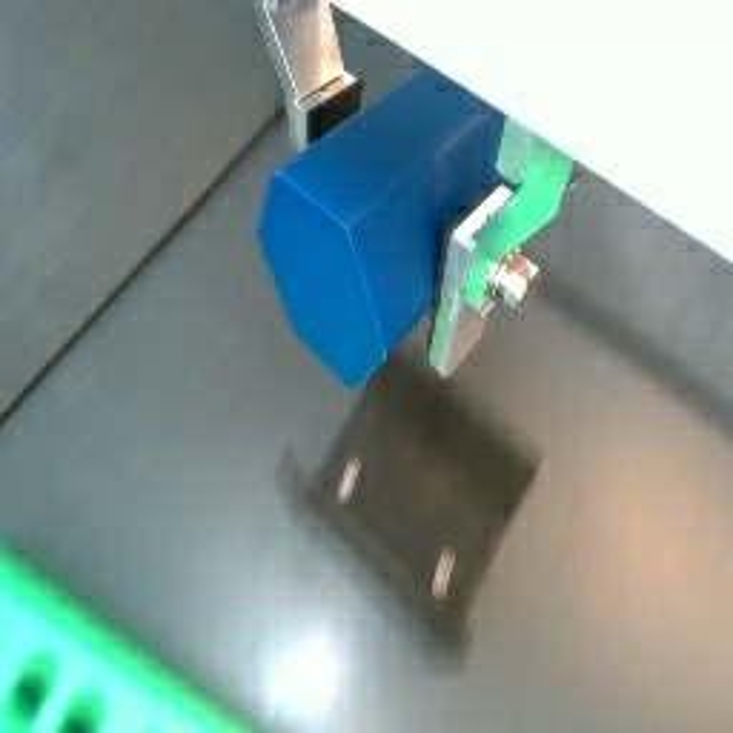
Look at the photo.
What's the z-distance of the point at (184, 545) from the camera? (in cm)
Approximately 30.2 cm.
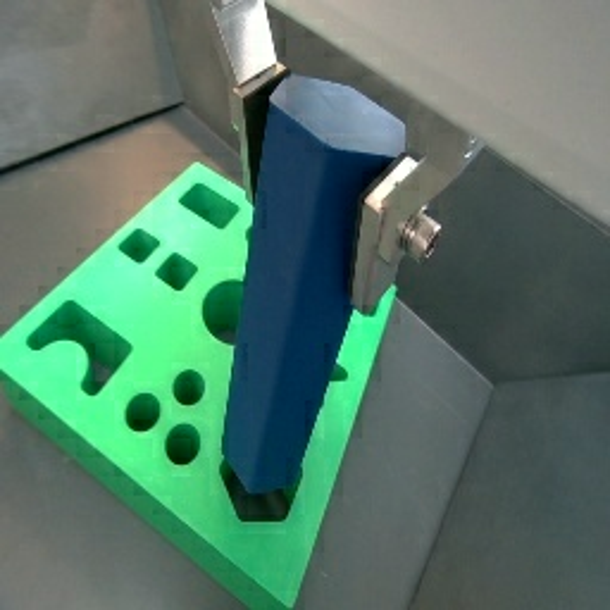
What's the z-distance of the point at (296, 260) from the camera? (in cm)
Approximately 13.7 cm.
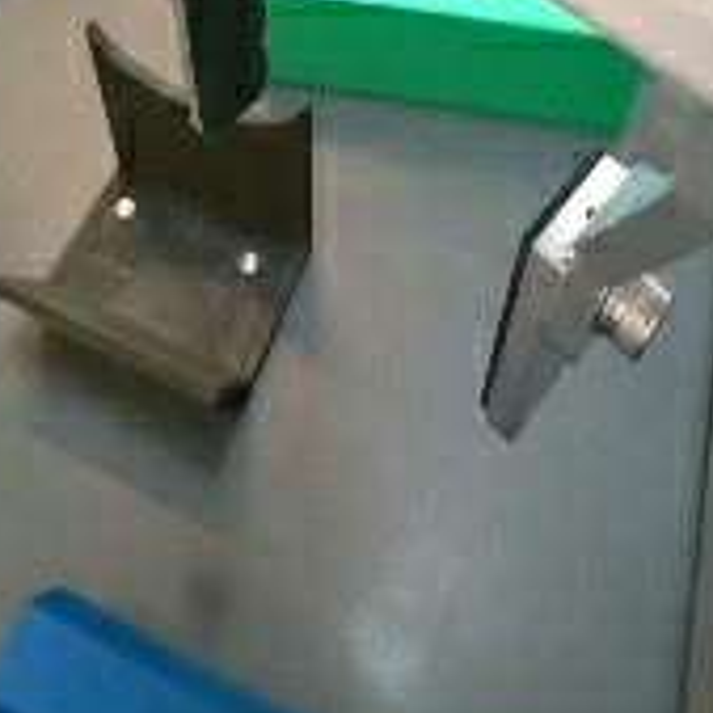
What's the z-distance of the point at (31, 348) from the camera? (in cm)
Approximately 32.1 cm.
